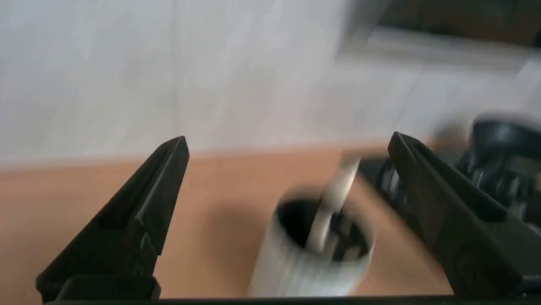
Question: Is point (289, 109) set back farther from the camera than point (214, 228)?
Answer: Yes.

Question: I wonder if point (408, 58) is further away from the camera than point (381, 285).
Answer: Yes.

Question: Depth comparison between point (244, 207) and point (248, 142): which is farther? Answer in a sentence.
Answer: Point (248, 142) is the more distant one.

